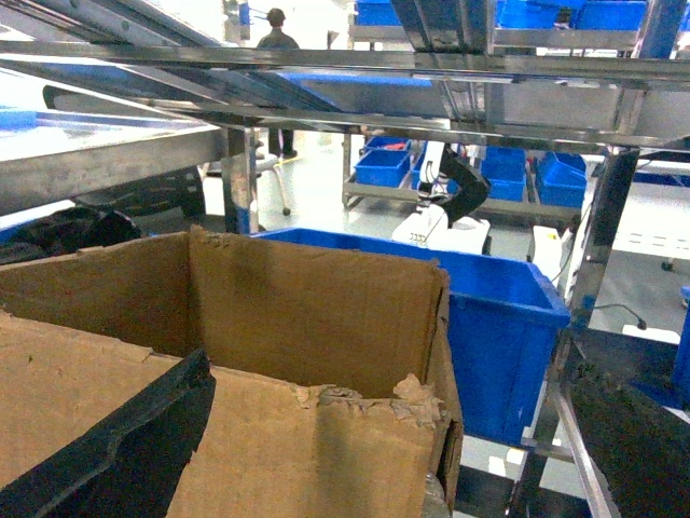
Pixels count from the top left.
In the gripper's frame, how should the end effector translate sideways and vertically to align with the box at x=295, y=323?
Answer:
left by 0.08 m and down by 0.25 m
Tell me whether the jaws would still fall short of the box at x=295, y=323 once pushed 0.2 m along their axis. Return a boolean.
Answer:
true
